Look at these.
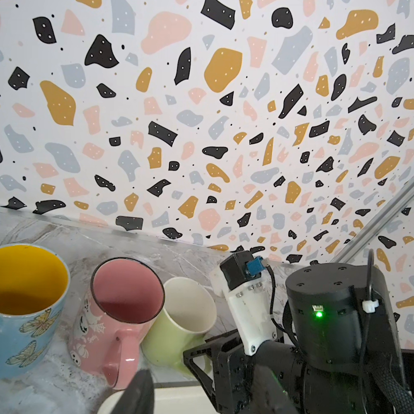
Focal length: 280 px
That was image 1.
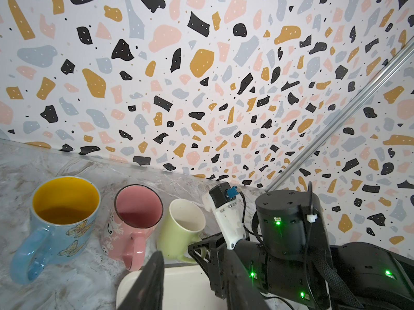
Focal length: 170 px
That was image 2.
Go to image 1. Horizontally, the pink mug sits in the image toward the left.
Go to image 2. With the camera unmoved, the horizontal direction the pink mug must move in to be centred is right.
